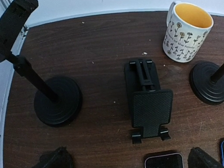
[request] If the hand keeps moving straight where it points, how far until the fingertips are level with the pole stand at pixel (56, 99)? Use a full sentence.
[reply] The along-axis distance from the fingertips to the pole stand at pixel (56, 99) works out to 16.8 cm.
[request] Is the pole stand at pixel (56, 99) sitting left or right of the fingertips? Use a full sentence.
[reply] Compared with the jaws, the pole stand at pixel (56, 99) is off to the left.
